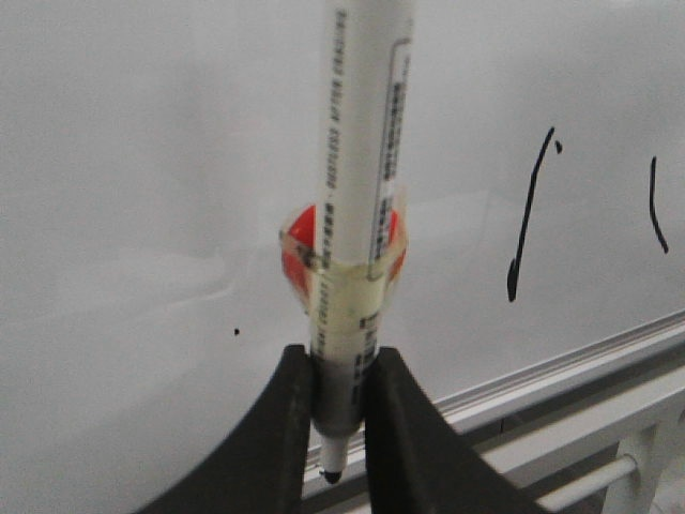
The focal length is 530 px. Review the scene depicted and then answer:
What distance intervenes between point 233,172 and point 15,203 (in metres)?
0.051

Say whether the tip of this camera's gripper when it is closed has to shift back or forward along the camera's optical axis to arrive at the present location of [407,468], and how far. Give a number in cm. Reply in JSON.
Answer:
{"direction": "back", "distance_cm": 4.5}

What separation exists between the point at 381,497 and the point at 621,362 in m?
0.211

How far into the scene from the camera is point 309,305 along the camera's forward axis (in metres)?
0.108

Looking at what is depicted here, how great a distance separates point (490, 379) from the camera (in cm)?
22.7

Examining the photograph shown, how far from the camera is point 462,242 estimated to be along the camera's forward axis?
192 millimetres

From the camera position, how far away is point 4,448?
14.4cm

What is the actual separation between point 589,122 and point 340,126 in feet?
0.478

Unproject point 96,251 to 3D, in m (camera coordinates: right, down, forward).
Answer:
(-0.063, 0.004, 0.135)

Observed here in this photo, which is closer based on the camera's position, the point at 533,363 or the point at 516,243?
the point at 516,243

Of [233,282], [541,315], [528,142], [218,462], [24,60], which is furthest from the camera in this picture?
[541,315]

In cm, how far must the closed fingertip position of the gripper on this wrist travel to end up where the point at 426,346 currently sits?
9.3

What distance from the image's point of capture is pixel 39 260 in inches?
5.12

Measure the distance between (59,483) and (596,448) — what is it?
9.87 inches

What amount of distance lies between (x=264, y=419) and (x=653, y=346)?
24.6cm

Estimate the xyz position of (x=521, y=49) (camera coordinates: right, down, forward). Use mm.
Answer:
(58, -60, 172)

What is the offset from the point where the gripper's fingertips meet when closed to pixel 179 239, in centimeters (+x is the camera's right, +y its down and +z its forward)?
(-4.4, -3.2, 2.7)

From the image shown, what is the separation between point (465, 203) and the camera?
0.608 ft

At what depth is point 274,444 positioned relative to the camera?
7.6cm

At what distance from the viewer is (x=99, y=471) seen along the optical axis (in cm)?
16.0

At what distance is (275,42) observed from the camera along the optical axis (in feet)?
0.448

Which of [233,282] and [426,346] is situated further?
[426,346]

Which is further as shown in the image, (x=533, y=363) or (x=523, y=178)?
(x=533, y=363)

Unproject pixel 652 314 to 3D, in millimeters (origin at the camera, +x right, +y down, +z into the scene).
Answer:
(152, 39, 262)

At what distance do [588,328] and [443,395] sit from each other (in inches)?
3.12

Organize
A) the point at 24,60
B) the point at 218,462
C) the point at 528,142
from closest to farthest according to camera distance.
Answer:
the point at 218,462
the point at 24,60
the point at 528,142

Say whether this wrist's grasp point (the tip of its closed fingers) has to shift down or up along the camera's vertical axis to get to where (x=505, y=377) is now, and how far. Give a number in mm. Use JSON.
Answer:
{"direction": "down", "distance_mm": 29}
